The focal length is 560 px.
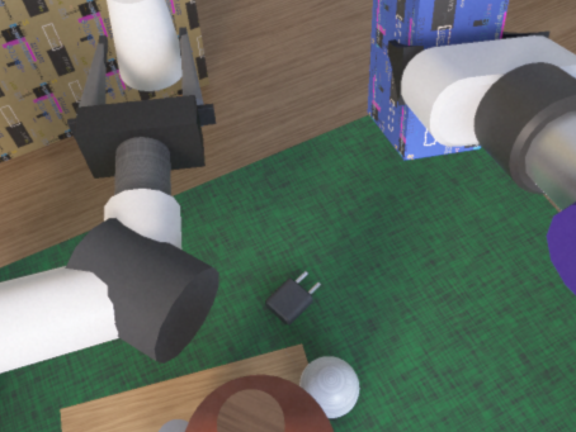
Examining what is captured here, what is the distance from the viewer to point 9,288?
1.205 feet

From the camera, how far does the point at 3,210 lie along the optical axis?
1.45 metres

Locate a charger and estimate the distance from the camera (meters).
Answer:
(291, 300), 0.590 meters

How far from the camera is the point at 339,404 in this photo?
506mm

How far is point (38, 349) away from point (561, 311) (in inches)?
20.30

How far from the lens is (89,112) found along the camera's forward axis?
0.47 meters

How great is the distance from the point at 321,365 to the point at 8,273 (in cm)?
37.5

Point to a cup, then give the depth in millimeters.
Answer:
(142, 32), 541 millimeters

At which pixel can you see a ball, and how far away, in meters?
(331, 385), 0.505 meters

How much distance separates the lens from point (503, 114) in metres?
0.30

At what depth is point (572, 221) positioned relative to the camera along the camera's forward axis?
0.773 feet

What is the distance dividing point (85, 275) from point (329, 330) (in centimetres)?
29.2

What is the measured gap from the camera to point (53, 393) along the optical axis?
1.821 feet

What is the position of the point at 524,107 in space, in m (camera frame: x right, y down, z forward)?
(0.121, -0.056, 0.293)

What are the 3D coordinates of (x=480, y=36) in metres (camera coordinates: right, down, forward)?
(0.137, -0.129, 0.409)

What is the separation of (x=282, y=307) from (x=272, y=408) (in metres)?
0.34

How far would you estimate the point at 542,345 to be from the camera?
0.58 m
